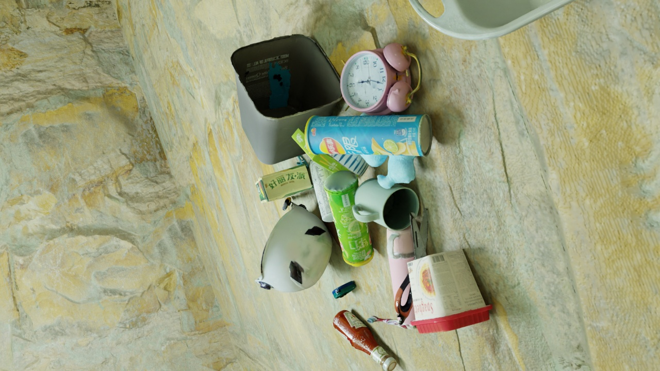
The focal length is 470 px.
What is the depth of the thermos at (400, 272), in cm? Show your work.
Opposite edges: (398, 230), (408, 324)
Actual size across the line of sight ≈ 18.2 cm
Apparent size = √((408 - 398)² + (324 - 230)²) = 95 px
Depth = focal length · actual size / apparent size = 470 · 18.2 / 95 = 90.0 cm
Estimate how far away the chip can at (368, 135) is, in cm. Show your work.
Opposite edges: (304, 135), (432, 135)
Actual size across the line of sight ≈ 21.9 cm
Apparent size = 432 - 304 = 128 px
Depth = focal length · actual size / apparent size = 470 · 21.9 / 128 = 80.4 cm
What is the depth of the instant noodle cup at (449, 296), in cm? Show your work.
Opposite edges: (411, 323), (491, 306)
Actual size across the line of sight ≈ 14.1 cm
Apparent size = √((491 - 411)² + (323 - 306)²) = 82 px
Depth = focal length · actual size / apparent size = 470 · 14.1 / 82 = 80.8 cm
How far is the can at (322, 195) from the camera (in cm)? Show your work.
Opposite edges: (316, 163), (328, 222)
Actual size across the line of sight ≈ 13.9 cm
Apparent size = √((328 - 316)² + (222 - 163)²) = 60 px
Depth = focal length · actual size / apparent size = 470 · 13.9 / 60 = 108.9 cm
